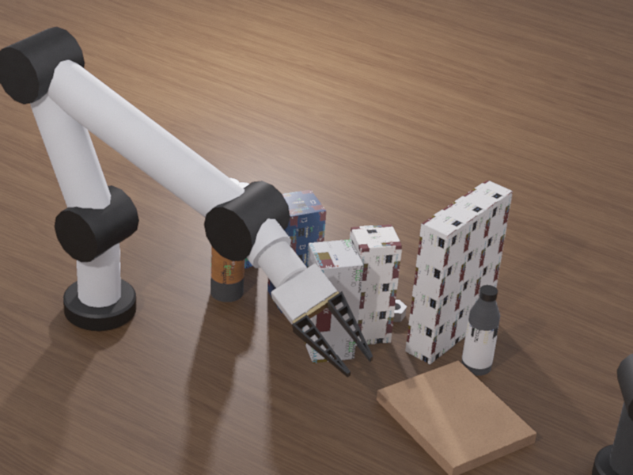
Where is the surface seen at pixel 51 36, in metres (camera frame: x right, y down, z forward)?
(-0.422, -0.320, 2.042)

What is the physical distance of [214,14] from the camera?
335.1 cm

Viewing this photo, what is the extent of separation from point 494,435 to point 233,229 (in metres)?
0.522

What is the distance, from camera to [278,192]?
6.755 feet

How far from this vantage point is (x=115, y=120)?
2.023 m

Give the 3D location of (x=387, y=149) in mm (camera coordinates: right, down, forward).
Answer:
(155, -193, 2804)

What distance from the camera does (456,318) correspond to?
2.192 metres

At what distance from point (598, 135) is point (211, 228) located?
1216 mm

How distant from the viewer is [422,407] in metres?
2.055

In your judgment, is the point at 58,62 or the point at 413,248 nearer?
the point at 58,62

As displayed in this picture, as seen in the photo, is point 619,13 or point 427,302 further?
point 619,13

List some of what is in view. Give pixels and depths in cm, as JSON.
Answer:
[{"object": "box", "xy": [456, 418], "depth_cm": 203.7}]

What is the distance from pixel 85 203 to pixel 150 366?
0.293 metres

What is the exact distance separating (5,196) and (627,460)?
132.2 centimetres

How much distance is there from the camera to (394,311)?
2.270 metres

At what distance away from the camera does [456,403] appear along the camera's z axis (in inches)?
81.42

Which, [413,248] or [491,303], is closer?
[491,303]

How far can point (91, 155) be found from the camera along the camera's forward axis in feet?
6.879
